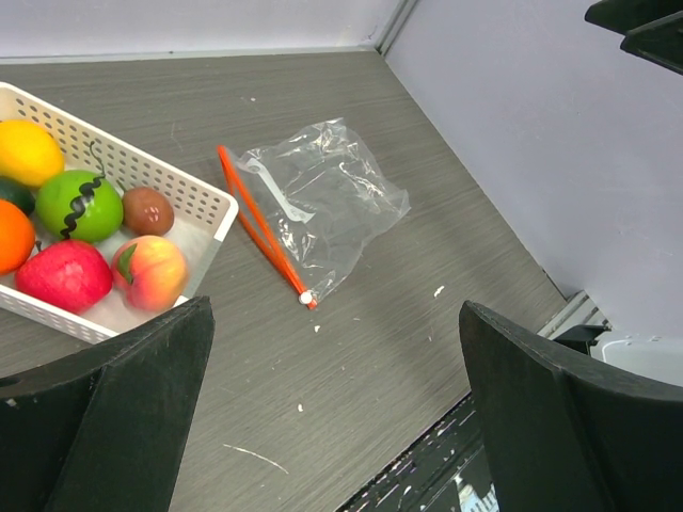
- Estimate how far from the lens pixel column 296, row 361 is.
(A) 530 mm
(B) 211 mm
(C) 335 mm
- A
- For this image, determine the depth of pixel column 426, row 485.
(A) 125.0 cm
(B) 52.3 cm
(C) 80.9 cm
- B
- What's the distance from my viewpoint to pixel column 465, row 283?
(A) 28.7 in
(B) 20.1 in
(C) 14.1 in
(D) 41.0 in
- A
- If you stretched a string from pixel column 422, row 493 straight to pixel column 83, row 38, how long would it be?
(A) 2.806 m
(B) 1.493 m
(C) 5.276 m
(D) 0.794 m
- D
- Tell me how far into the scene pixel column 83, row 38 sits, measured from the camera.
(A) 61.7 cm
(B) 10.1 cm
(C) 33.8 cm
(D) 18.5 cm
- A
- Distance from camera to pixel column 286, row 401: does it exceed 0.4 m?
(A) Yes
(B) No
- A
